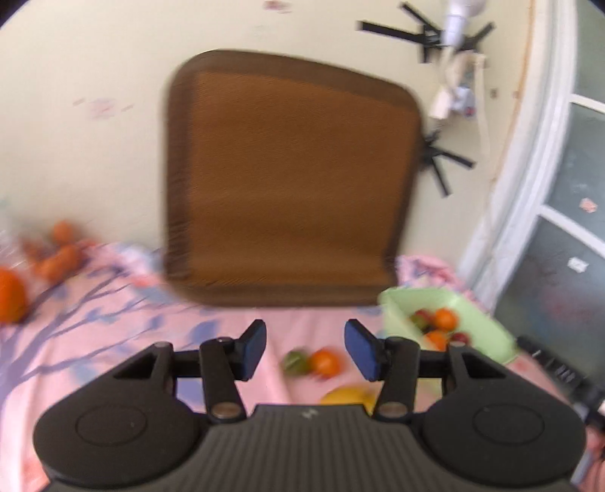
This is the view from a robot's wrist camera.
If you stretched a string from the point at (x=192, y=42) straight to the pink sheet located at (x=114, y=322), how long would it be? No need to be exact. Not visible? Then just say "not visible".

342 mm.

What's the camera depth reading for the point at (x=363, y=240)? No need to be exact.

455 mm.

Give a pixel on the brown mat, and its distance along the optical axis in mm. Not visible? Then just say "not visible".

(x=295, y=182), 376 mm

Which of the yellow fruit located at (x=350, y=396) and the point at (x=311, y=390) is at the greater distance from the camera? Not visible? Then just say "not visible".

The point at (x=311, y=390).

How far is the point at (x=416, y=200) from me, looking through this camera? No need to be exact.

484 mm.

